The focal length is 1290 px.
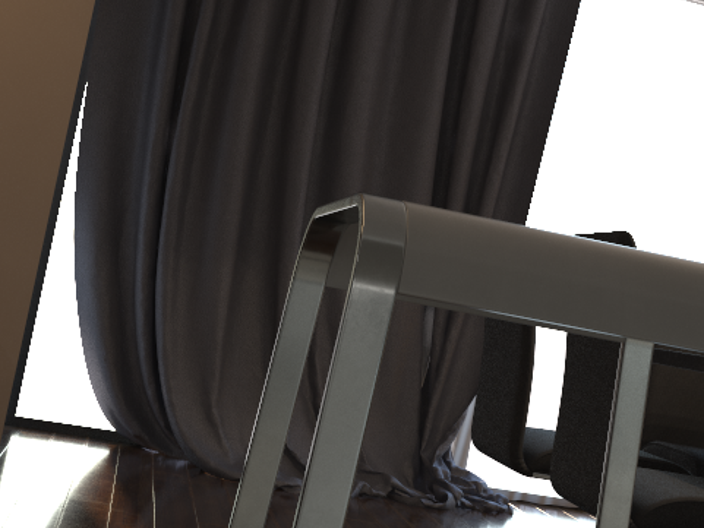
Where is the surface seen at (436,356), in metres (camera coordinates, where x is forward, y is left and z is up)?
(5.52, -0.36, -0.39)

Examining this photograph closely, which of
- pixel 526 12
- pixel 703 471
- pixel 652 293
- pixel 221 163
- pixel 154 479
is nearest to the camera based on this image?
pixel 652 293

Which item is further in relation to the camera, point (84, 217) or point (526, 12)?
point (526, 12)

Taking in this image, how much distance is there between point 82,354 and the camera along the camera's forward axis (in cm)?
539

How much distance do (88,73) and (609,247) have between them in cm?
447

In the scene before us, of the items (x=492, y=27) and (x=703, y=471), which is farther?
(x=492, y=27)

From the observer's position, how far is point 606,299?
85cm

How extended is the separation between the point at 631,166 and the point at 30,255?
3.21 m

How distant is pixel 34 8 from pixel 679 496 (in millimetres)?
2154

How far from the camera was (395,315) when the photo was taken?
5.43 metres

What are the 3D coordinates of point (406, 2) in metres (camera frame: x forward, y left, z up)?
(5.46, -0.23, 1.12)

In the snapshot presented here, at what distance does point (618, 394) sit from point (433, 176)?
4.32 meters

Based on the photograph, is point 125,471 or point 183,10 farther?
point 183,10

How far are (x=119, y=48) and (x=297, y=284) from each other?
4238 millimetres

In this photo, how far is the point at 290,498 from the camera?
4.73 m

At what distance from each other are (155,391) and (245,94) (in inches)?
48.3

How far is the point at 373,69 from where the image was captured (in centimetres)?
535

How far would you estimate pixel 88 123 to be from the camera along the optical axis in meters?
5.15

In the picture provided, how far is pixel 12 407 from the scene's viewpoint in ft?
17.3

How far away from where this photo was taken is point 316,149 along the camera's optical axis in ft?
17.6

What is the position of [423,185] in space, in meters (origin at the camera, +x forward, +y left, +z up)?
(5.43, -0.30, 0.34)

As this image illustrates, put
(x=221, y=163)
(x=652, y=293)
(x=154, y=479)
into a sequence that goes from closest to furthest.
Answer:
(x=652, y=293)
(x=154, y=479)
(x=221, y=163)

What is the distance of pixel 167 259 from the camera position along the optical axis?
509 cm
